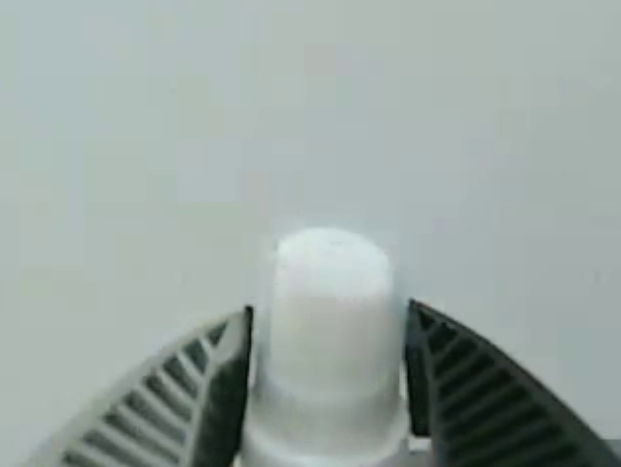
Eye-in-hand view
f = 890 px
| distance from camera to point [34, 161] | 0.504 meters |
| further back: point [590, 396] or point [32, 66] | point [590, 396] |
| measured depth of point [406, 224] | 0.556 meters |
